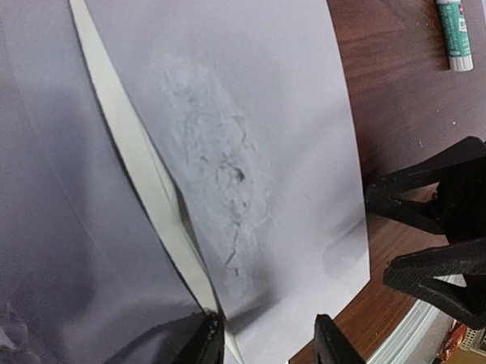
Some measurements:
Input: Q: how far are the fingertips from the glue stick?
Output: 267 millimeters
